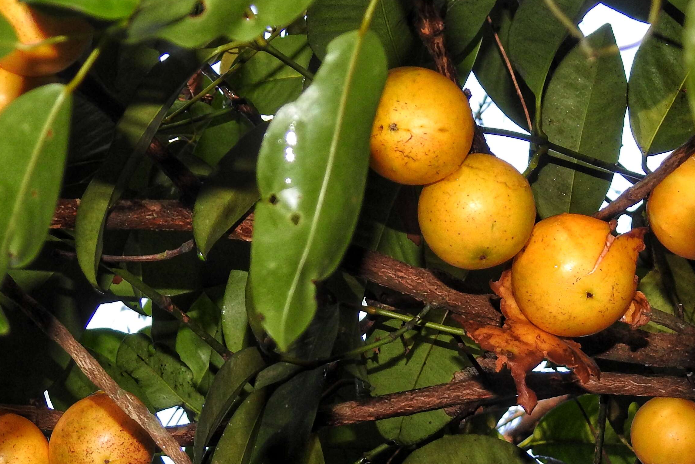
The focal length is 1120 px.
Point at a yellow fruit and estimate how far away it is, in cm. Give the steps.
Location: (575, 275)
Edge pixels: (518, 301), (642, 244)
Size in the image = √((642 − 518)² + (301 − 244)²) = 136 px
True size ≈ 4.3 cm
Depth = focal length × true size / size in the image = 1120 × 4.3 / 136 = 35.4 cm
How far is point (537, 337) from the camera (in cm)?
36.8
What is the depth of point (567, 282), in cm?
34.7
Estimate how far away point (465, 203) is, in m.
0.335
